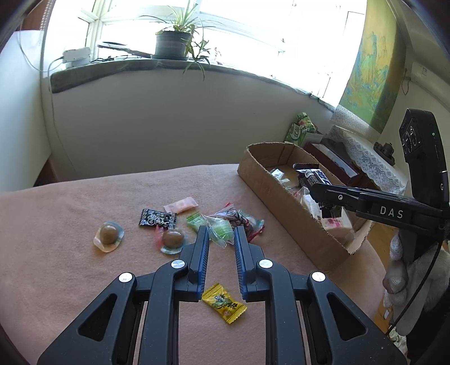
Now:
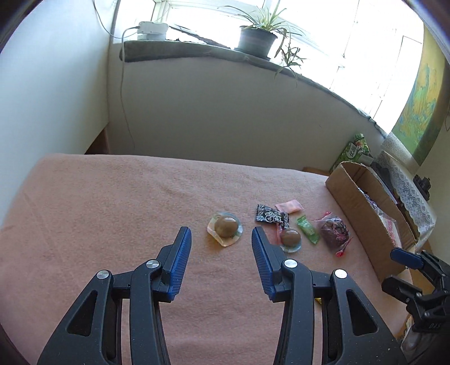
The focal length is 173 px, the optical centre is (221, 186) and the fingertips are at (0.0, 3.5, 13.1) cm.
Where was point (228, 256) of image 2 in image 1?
[110, 261]
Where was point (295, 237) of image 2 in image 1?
[176, 237]
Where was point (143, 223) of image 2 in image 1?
[53, 239]
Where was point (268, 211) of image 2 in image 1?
[151, 214]
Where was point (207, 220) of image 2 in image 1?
[95, 230]
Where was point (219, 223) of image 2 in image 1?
[102, 232]
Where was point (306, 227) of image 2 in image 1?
[197, 225]
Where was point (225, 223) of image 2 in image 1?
[105, 231]
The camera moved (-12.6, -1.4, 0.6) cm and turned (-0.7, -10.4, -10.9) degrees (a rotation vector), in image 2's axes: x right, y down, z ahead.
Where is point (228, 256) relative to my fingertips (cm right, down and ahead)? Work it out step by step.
Same point in image 1: (110, 261)
Lens distortion: too large to triangulate
Depth by eye ≈ 18.1 cm
Right of the camera ≈ 0.7 cm
Down from the camera ≈ 7.8 cm
From the fingertips = (right, down, depth) - fingertips = (0.7, 7.8, 18.1) - (0.0, 3.5, 13.1) = (0.7, 4.3, 5.0) cm
If I closed now, would that point be between the fingertips? no
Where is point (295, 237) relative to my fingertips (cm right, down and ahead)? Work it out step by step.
Same point in image 1: (176, 237)
Lens distortion: too large to triangulate
Depth by eye ≈ 20.2 cm
Right of the camera ≈ 9.5 cm
Down from the camera ≈ 6.5 cm
From the fingertips = (right, down, depth) - fingertips = (9.5, 6.5, 20.2) - (0.0, 3.5, 13.1) = (9.5, 3.0, 7.1) cm
If I closed now, would that point be between the fingertips? no
